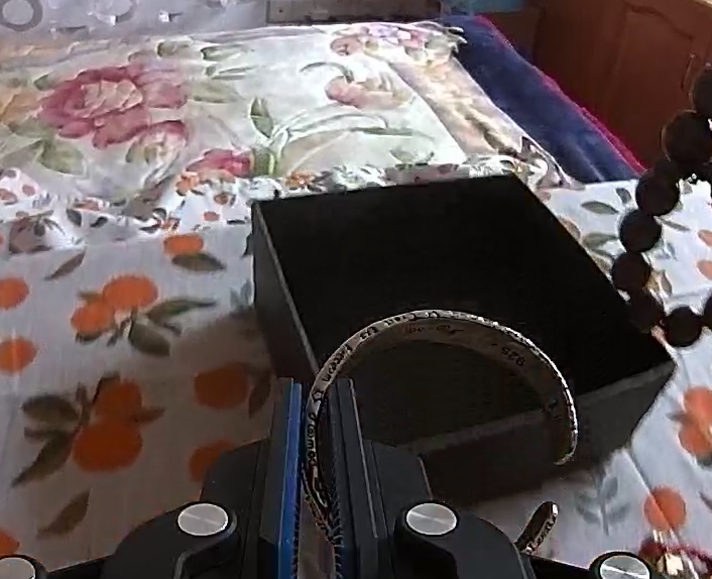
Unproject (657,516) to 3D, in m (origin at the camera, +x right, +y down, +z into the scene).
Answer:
(0.121, 0.093, 0.217)

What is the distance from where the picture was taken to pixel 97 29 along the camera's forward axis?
176.0 cm

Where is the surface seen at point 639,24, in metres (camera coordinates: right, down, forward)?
(0.769, -0.685, 1.421)

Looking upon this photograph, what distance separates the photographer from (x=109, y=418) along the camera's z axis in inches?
9.01

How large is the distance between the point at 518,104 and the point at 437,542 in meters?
1.17

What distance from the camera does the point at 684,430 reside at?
250 mm

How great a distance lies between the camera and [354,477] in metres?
0.09

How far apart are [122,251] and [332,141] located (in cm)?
66.9

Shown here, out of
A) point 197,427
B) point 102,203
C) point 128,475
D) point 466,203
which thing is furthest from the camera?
point 102,203

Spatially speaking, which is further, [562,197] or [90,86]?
[90,86]

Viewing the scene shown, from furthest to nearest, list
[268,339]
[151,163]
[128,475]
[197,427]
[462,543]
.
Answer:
[151,163], [268,339], [197,427], [128,475], [462,543]

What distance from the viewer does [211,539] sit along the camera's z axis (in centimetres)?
7.6

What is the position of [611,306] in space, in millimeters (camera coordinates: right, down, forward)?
(100, 8, 230)

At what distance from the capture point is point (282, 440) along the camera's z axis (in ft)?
0.33

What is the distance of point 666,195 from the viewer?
0.15 meters

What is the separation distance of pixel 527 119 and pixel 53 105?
859mm

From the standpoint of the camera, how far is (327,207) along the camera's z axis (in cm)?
25.8

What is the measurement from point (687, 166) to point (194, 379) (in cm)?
19.8

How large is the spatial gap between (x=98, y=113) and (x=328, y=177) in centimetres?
42.9

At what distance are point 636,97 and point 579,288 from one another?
151.9 cm

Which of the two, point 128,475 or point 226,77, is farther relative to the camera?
point 226,77

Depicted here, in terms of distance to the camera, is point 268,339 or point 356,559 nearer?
point 356,559

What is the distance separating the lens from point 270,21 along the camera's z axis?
199.0cm
